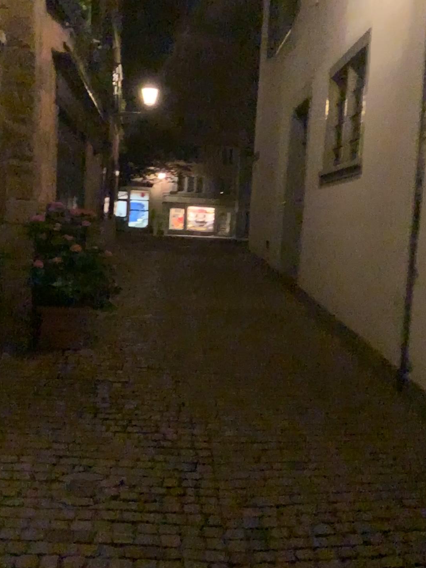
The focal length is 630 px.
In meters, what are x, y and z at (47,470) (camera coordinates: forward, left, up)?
(3.45, 0.89, -1.00)

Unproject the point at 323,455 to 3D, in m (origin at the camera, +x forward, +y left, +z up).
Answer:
(3.84, -0.66, -1.03)

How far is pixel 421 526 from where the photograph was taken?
305cm

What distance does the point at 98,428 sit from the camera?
4.08 metres

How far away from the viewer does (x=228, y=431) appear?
4181 mm

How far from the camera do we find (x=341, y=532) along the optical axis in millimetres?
3000

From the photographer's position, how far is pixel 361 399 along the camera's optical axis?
15.8 ft

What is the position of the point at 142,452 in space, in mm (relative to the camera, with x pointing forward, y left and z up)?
(3783, 415, -994)

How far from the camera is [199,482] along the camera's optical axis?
3.46 m

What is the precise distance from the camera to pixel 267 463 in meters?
3.71

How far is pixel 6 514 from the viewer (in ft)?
9.75

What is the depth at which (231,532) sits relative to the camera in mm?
2992
